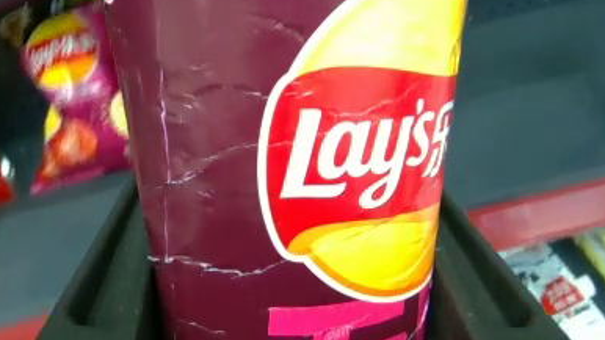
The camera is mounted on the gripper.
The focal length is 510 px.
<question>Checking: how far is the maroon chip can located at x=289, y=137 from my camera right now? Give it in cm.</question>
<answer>6.7 cm.</answer>
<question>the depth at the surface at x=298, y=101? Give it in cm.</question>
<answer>6.5 cm.</answer>
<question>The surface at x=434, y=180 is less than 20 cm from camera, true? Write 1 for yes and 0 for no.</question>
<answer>1</answer>
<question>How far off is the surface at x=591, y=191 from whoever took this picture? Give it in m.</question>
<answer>0.436 m.</answer>
